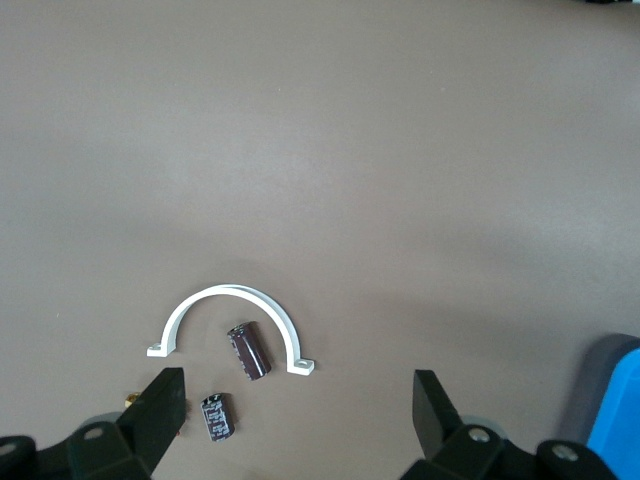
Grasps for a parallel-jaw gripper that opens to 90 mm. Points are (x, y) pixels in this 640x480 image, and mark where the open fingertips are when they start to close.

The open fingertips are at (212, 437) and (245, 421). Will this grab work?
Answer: Yes

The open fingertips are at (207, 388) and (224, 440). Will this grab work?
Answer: Yes

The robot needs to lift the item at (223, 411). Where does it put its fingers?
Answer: [[198, 418], [246, 404]]

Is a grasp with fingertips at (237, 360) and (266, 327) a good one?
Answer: Yes

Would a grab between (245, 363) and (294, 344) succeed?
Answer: No

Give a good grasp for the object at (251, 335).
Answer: [[233, 317], [268, 379]]

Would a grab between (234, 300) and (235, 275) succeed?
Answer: Yes

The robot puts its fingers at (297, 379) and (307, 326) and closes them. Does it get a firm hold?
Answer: No

